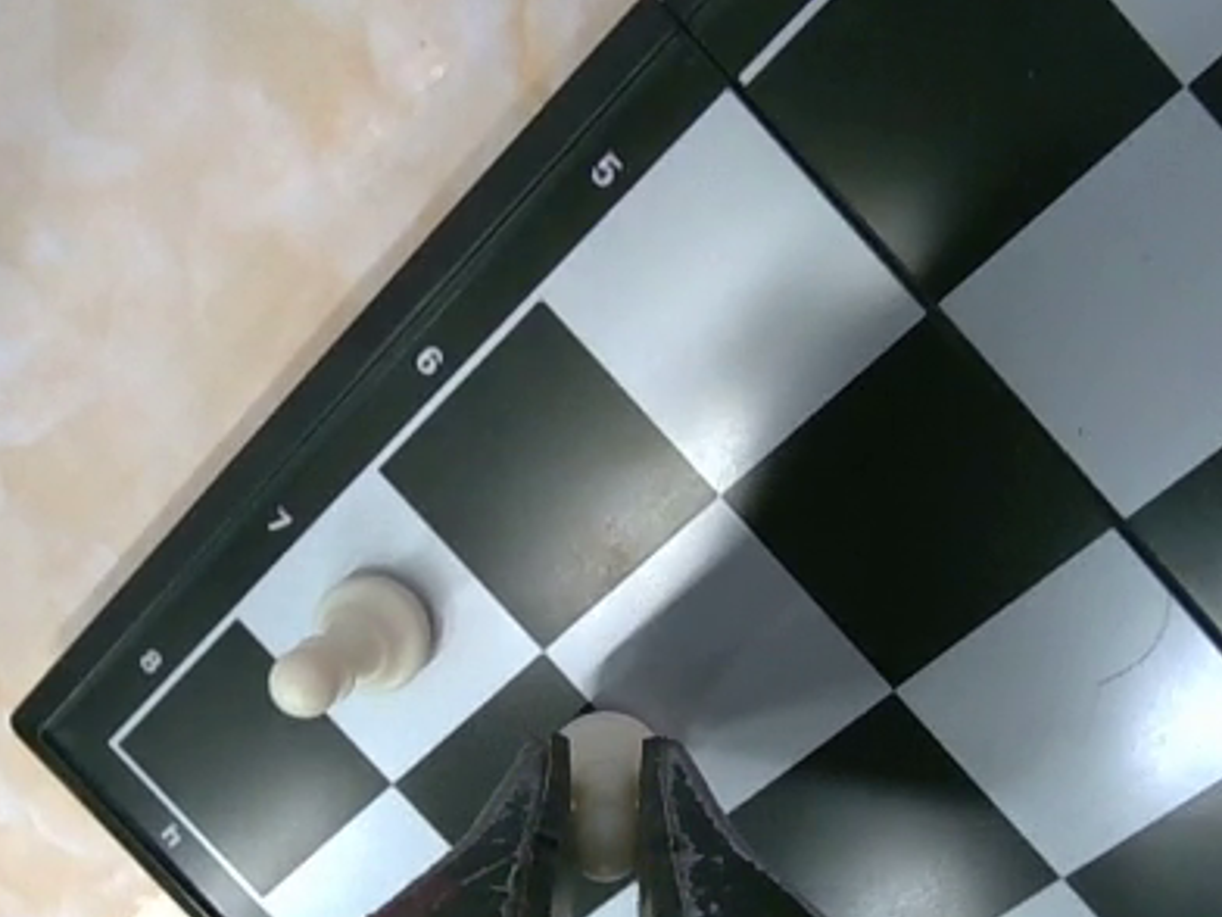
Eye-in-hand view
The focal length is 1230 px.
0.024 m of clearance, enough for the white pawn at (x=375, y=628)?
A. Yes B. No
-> A
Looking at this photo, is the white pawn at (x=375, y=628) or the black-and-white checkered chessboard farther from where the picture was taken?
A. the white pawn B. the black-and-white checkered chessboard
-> A
